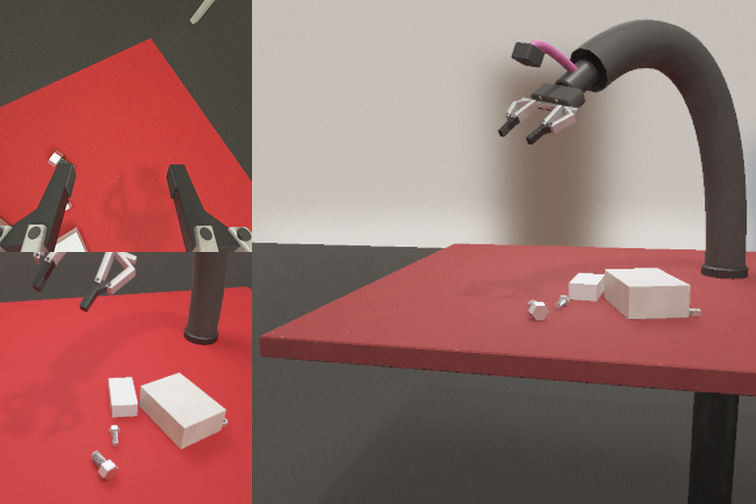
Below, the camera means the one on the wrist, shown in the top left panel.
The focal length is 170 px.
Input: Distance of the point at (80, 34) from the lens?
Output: 44.9 in
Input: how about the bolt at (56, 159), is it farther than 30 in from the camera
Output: no
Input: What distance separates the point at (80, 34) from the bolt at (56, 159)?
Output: 42.3 in
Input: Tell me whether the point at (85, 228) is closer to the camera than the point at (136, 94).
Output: yes
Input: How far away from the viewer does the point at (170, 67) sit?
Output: 18.1 in
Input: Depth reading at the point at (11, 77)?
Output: 38.2 in
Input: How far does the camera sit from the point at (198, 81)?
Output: 51.2 in
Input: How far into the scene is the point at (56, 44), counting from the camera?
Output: 42.7 in
